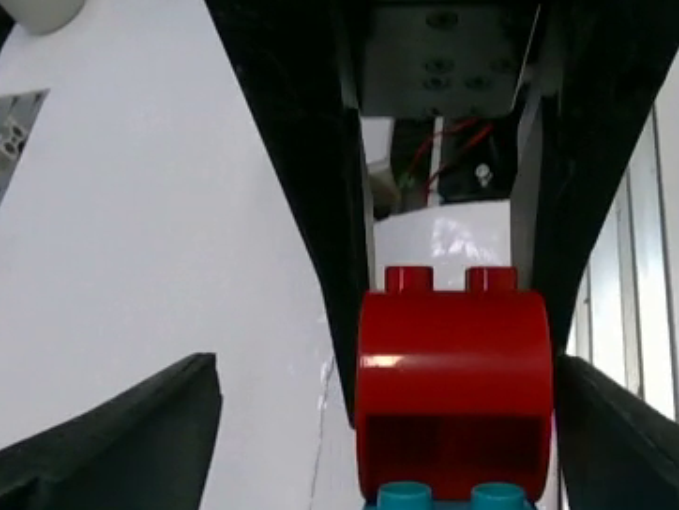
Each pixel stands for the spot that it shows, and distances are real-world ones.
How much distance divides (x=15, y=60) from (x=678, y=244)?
0.715 metres

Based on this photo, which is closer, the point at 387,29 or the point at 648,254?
the point at 387,29

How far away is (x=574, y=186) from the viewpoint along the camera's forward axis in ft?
0.440

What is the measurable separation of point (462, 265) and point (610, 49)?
0.374m

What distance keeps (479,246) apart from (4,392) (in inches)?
15.02

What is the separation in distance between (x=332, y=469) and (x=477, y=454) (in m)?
0.344

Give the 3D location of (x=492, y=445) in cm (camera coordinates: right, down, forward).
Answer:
(2.6, 3.3, 12.3)

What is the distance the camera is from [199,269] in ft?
1.907

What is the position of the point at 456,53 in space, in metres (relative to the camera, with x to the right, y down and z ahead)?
(0.026, -0.044, 0.161)

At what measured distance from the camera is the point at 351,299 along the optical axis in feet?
0.492

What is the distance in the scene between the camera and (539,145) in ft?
0.446

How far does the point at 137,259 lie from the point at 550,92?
1.707 ft

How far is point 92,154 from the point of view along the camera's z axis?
2.302 ft

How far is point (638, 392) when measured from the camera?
41.0 centimetres

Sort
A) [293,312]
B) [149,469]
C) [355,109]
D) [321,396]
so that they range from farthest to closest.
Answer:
1. [293,312]
2. [321,396]
3. [355,109]
4. [149,469]

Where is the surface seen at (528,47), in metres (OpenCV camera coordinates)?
(0.041, -0.045, 0.158)

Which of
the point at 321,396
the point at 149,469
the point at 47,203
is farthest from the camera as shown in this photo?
the point at 47,203

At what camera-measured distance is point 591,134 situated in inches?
5.07

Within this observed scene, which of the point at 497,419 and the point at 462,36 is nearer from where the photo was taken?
the point at 497,419

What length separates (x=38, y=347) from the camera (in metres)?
0.600

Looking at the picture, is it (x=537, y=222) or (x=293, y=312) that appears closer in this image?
(x=537, y=222)

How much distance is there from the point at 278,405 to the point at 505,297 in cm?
37.9

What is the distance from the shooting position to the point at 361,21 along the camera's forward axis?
0.152 meters
